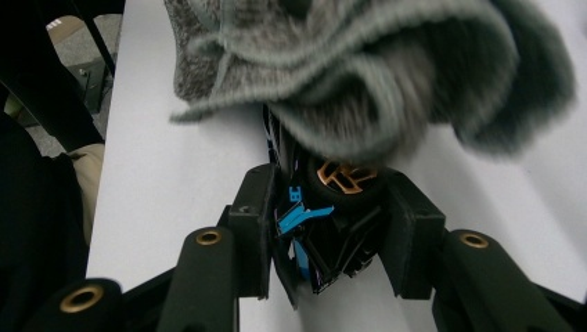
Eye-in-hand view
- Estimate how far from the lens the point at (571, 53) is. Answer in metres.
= 0.187
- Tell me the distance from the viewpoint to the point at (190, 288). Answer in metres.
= 0.047
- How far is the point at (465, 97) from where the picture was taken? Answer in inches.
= 2.7
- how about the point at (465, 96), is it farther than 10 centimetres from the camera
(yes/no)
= No
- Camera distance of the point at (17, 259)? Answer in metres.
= 0.192
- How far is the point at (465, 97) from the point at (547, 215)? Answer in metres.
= 0.109
